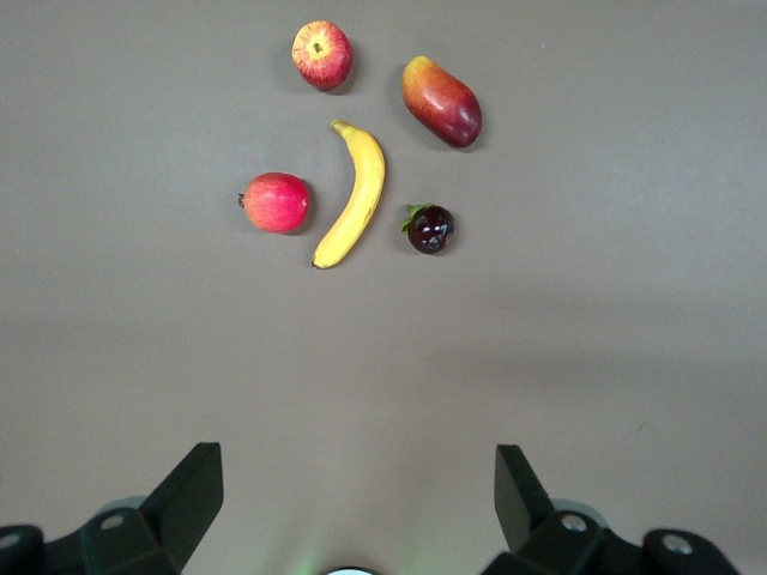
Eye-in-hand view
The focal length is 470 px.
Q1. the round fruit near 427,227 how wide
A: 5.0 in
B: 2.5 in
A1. B: 2.5 in

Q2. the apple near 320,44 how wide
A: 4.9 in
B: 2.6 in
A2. B: 2.6 in

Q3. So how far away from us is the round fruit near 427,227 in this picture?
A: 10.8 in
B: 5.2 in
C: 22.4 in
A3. C: 22.4 in

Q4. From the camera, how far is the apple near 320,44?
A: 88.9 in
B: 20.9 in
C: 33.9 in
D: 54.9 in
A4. B: 20.9 in

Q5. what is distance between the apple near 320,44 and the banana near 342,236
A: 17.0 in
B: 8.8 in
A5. B: 8.8 in

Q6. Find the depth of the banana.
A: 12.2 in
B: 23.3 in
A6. B: 23.3 in

